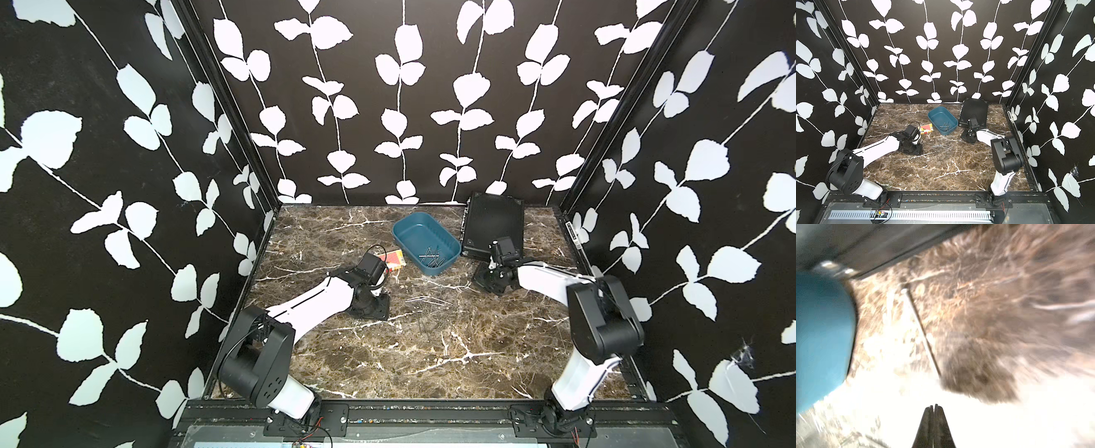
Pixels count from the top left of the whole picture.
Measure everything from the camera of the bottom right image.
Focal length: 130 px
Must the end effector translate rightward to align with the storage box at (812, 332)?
No
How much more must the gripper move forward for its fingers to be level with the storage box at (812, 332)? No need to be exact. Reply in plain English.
The fingertips would come level with the storage box at (812, 332) after a forward move of 1 in.
